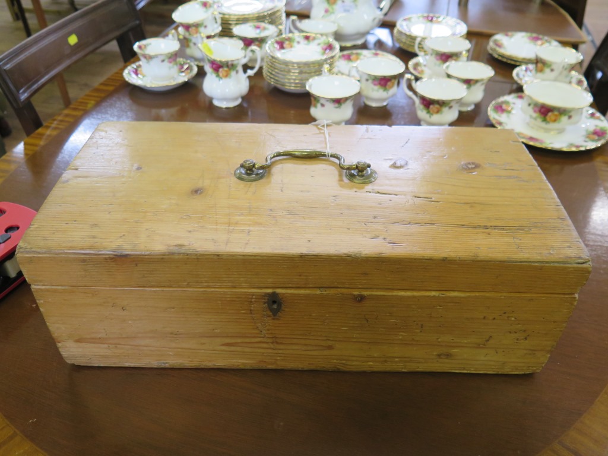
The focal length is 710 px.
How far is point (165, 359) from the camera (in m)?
0.827
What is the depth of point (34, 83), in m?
1.132
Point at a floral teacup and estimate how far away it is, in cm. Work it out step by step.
Location: (554, 104)
Edge pixels: (522, 104), (589, 104)
Size in the image = 589 - 522 = 67 px
Real size ≈ 10.4 cm
Distance = focal length × real size / size in the image = 710 × 10.4 / 67 = 110.2 cm
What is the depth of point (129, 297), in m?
0.785
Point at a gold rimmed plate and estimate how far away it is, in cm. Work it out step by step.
Location: (302, 48)
Edge pixels: (266, 48), (339, 48)
Size in the image = 339 - 266 = 73 px
Real size ≈ 12.9 cm
Distance = focal length × real size / size in the image = 710 × 12.9 / 73 = 125.5 cm
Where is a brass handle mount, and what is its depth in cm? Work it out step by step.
Location: (351, 170)
Edge pixels: (236, 168), (376, 173)
Size in the image = √((376 - 236)² + (173 - 168)²) = 140 px
Real size ≈ 16.4 cm
Distance = focal length × real size / size in the image = 710 × 16.4 / 140 = 83.2 cm
